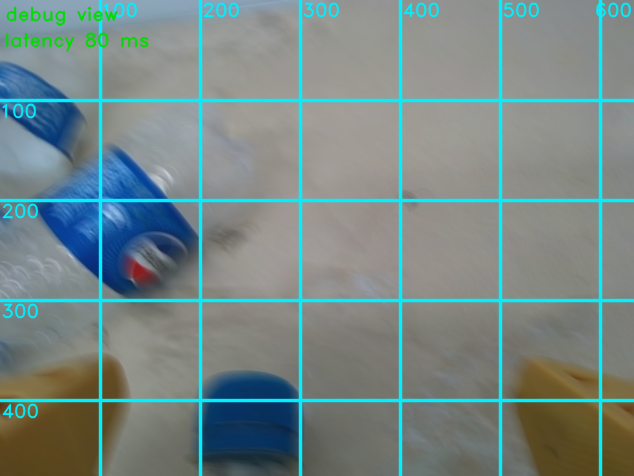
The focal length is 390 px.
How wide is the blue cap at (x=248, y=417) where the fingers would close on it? 1.1 inches
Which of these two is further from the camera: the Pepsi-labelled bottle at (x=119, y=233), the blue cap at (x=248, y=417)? the Pepsi-labelled bottle
